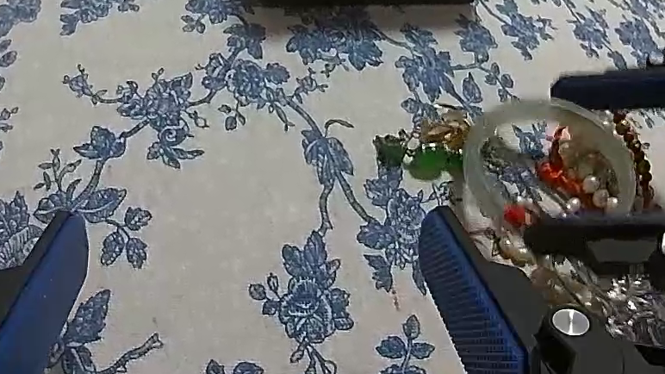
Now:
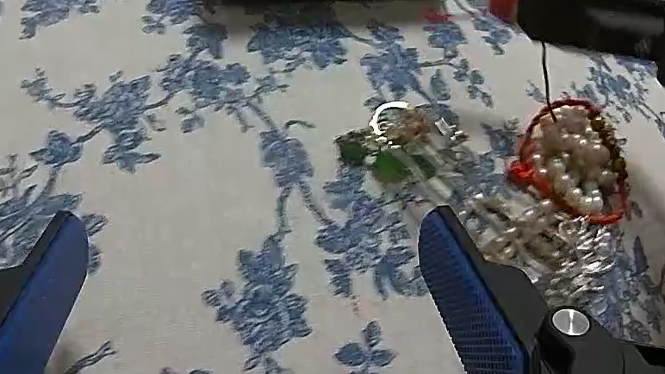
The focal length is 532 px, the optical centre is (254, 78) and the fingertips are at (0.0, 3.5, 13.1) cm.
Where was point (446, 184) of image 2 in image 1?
[481, 184]
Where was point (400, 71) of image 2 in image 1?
[434, 73]
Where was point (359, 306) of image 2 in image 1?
[399, 300]
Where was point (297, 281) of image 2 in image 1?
[340, 275]
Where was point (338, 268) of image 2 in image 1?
[379, 263]
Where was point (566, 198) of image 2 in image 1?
[594, 199]
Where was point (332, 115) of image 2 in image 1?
[370, 115]
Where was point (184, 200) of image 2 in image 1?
[228, 195]
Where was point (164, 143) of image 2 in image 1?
[207, 140]
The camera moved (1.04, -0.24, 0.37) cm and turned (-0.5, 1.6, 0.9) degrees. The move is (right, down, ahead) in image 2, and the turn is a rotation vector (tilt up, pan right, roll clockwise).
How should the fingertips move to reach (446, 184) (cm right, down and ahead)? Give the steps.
Match in image 1: (481, 184)
Lens distortion: too large to triangulate
Depth ~ 19.3 cm
Right of the camera ~ 7.4 cm
Down from the camera ~ 4.1 cm
From the fingertips = (right, down, depth) - fingertips = (7.4, 4.1, 19.3) - (0.0, 3.5, 13.1) = (7.4, 0.6, 6.2) cm
Is that point where the fingertips would close? no
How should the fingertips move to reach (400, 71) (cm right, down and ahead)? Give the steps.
Match in image 1: (434, 73)
Lens distortion: too large to triangulate
Depth ~ 23.6 cm
Right of the camera = (x - centre x) * depth / focal length = (400 - 254) * 23.6 / 532 = 6.5 cm
Down from the camera = (y - centre y) * depth / focal length = (71 - 78) * 23.6 / 532 = -0.3 cm
From the fingertips = (right, down, depth) - fingertips = (6.5, -0.3, 23.6) - (0.0, 3.5, 13.1) = (6.5, -3.8, 10.5) cm
Is that point where the fingertips would close? no
